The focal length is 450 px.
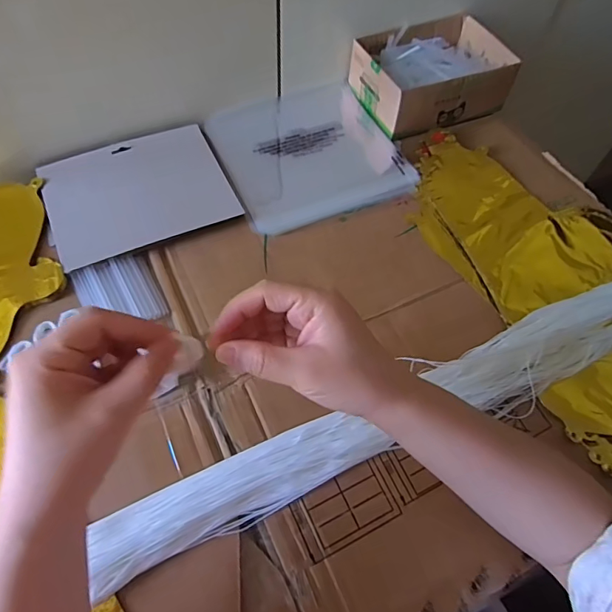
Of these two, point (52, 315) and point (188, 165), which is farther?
point (188, 165)

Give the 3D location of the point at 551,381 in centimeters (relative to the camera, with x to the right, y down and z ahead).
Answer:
(23.2, 7.1, 43.0)

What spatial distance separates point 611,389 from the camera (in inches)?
17.55

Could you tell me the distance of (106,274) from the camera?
0.467 metres

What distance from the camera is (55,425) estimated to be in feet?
0.698

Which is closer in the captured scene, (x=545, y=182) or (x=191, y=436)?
(x=191, y=436)

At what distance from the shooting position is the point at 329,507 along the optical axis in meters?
0.377

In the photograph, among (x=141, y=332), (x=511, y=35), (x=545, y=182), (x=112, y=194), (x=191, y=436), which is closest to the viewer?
(x=141, y=332)

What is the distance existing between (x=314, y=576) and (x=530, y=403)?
246mm

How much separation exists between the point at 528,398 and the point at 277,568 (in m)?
0.269

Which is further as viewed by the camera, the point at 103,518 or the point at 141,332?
the point at 103,518

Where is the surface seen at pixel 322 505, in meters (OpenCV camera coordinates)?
(0.014, 0.166, 0.377)

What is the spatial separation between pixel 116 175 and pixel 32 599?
442 millimetres

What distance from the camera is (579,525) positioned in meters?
0.308

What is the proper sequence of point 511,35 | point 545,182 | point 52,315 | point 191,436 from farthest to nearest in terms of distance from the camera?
1. point 511,35
2. point 545,182
3. point 52,315
4. point 191,436

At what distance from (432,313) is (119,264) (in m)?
0.331

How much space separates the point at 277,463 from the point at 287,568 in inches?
3.11

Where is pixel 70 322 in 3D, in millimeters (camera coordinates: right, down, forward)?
(-115, 8, 221)

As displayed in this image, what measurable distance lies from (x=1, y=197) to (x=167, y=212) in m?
0.190

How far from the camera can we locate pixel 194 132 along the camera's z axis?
1.850 feet

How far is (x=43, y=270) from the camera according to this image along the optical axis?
46.3 centimetres

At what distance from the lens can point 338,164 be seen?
0.708 metres

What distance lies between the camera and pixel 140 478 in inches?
14.71
